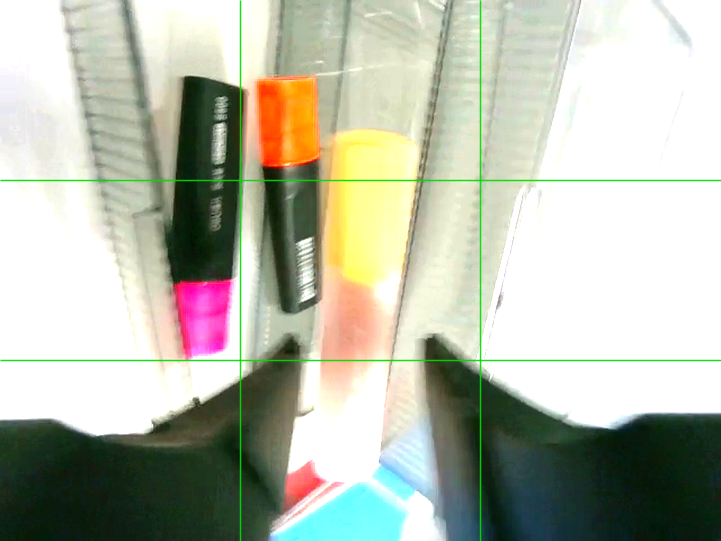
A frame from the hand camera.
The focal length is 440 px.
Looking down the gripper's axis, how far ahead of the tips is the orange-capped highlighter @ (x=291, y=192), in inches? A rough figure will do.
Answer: 3 in
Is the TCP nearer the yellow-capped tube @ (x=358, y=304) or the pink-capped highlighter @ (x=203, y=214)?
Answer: the yellow-capped tube
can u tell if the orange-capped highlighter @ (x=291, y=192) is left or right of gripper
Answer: left
